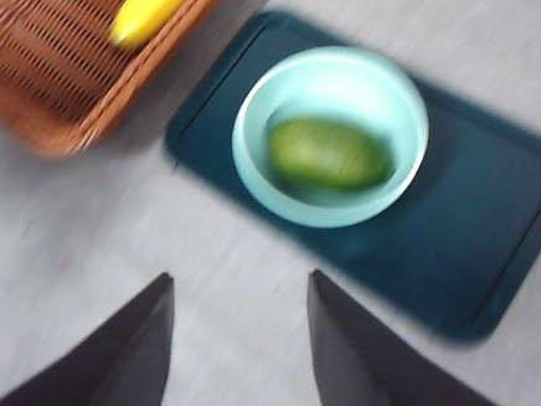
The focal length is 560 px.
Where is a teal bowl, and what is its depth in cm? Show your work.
Location: (330, 86)
Edges: (249, 95), (412, 177)
Size in the image = √((412 − 249)² + (177 − 95)²) = 182 px
True size ≈ 11.9 cm
Depth = focal length × true size / size in the image = 560 × 11.9 / 182 = 36.6 cm
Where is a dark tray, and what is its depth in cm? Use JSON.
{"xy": [489, 232], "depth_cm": 37.6}
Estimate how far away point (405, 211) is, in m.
0.390
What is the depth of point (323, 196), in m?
0.371
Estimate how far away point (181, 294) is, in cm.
39.5
